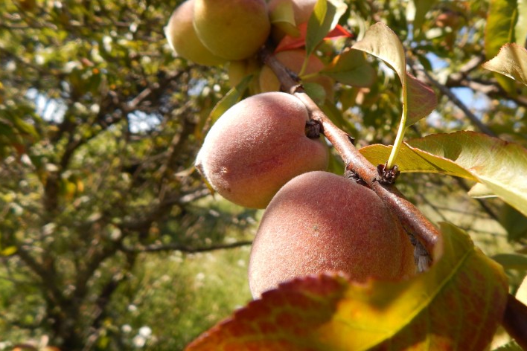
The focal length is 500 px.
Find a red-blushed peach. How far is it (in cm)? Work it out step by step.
Location: (327, 233)
Opposite edges: (256, 236), (405, 233)
Size in pixels = √((405 − 256)² + (236 − 233)²) = 149 px
Real size ≈ 4.9 cm
Depth = focal length × real size ÷ size in pixels = 500 × 4.9 ÷ 149 = 16.4 cm
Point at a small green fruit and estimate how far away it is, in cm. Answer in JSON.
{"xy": [231, 18], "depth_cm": 25.0}
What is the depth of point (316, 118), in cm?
21.0
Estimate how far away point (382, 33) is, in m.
0.188
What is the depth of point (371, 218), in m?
0.163
